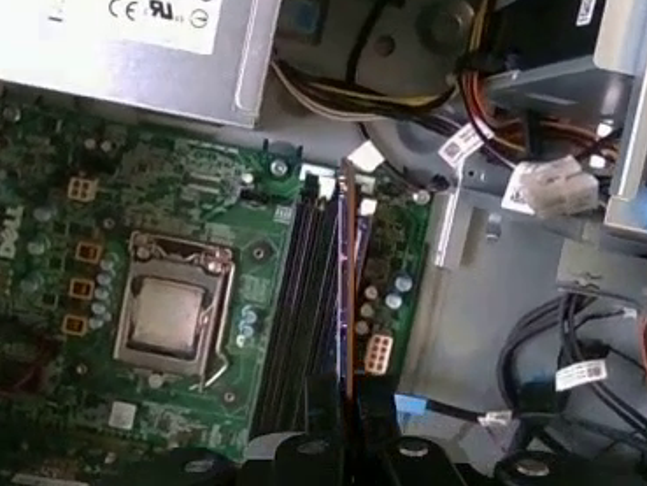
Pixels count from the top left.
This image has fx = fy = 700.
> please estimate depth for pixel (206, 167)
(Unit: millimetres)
338 mm
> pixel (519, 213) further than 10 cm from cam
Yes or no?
yes
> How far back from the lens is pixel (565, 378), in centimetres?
34.9 cm
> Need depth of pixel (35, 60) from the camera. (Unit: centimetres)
18.8 cm
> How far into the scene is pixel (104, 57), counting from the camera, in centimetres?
18.9 cm
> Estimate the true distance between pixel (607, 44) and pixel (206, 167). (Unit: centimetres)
19.7 cm
